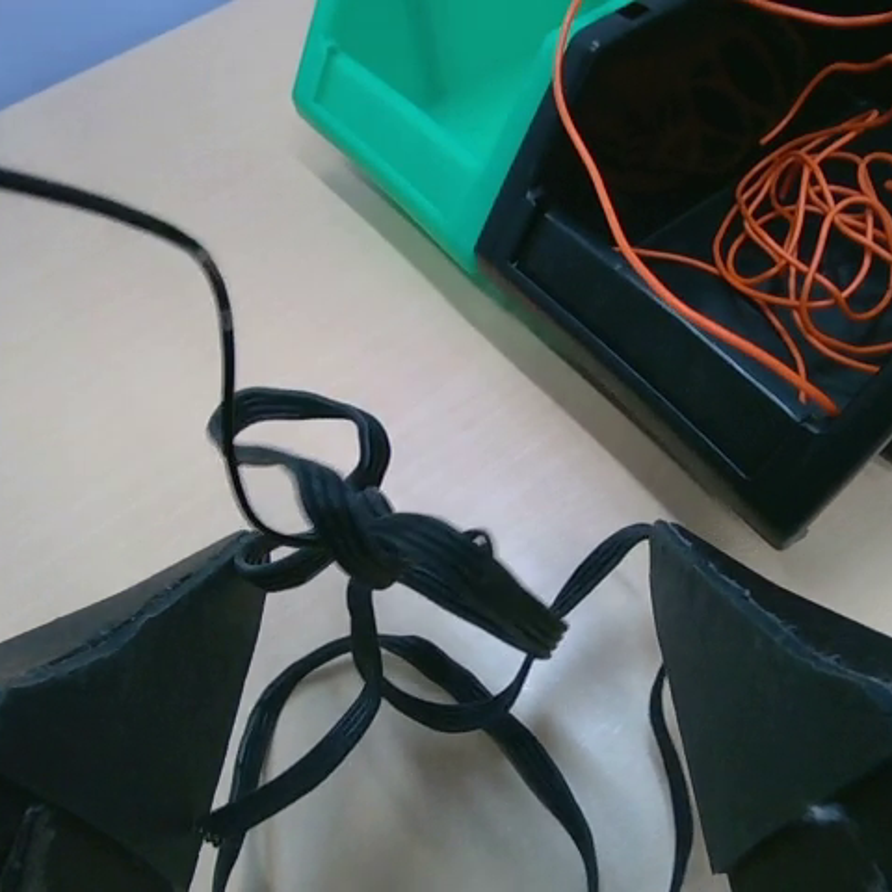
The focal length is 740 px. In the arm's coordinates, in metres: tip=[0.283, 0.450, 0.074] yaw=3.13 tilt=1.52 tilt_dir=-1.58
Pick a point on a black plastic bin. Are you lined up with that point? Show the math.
Black plastic bin: at (768, 454)
Going straight down, the gripper lands at: (485, 635)
Gap right in the picture ≈ 0.067 m
Gap up in the picture ≈ 0.020 m
Picture right, in the arm's axes = (cos(yaw), sin(yaw)) = (cos(3.13), sin(3.13)) = (-1.000, 0.012)
Picture up, in the arm's axes = (-sin(yaw), cos(yaw)) = (-0.012, -1.000)
Move = gap right × picture right + gap up × picture up = 0.067 × (-1.000, 0.012) + 0.020 × (-0.012, -1.000) = (-0.067, -0.019) m
New position = tip + move = (0.283, 0.450) + (-0.067, -0.019) = (0.216, 0.431) m
Distance to move = √((-0.067)² + (-0.019)²) = 0.070 m
Lined up (within 0.02 m)? 0.070 ≥ 0.02, so no
